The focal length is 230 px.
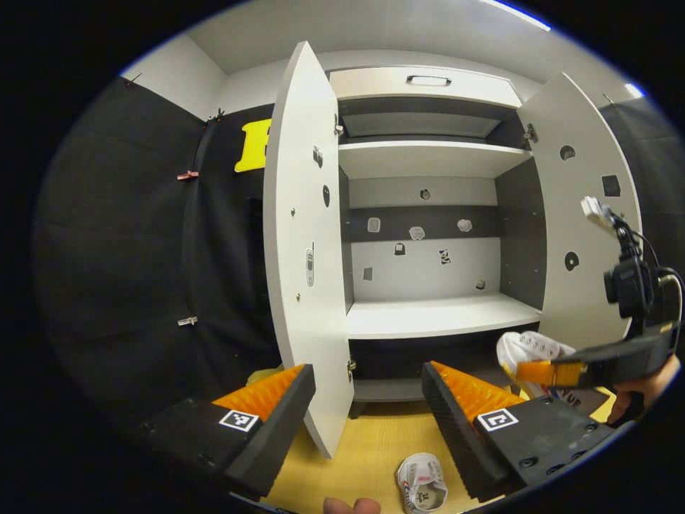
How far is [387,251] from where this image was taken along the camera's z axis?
699 mm

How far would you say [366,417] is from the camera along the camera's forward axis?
484 mm

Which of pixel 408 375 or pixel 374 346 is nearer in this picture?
pixel 408 375

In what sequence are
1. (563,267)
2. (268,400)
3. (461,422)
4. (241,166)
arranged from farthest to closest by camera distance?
(241,166), (563,267), (268,400), (461,422)

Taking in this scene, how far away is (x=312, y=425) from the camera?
0.21 m

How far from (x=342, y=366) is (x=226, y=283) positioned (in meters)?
0.72

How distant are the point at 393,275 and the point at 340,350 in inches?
14.97

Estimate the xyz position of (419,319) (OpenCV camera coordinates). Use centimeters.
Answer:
(17.3, 16.3, 48.3)

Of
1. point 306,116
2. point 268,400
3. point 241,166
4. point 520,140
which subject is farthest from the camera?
point 241,166

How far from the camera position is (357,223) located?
0.71 m

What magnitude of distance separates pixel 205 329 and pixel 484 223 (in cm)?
119.9

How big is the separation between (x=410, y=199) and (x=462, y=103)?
0.38 meters

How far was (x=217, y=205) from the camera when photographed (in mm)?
873

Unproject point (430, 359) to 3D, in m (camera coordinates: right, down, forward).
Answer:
(0.252, 0.345, 0.574)

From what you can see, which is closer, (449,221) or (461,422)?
(461,422)

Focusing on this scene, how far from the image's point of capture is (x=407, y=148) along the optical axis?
1.446ft

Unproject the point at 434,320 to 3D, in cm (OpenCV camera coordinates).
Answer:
(20.5, 16.2, 46.4)

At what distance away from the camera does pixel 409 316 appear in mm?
510

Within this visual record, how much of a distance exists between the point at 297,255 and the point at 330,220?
0.15 m

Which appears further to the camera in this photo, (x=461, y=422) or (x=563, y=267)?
(x=563, y=267)

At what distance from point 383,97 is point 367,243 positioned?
0.49 meters

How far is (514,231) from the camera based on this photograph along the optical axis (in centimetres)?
50.9

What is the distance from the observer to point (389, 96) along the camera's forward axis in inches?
16.43
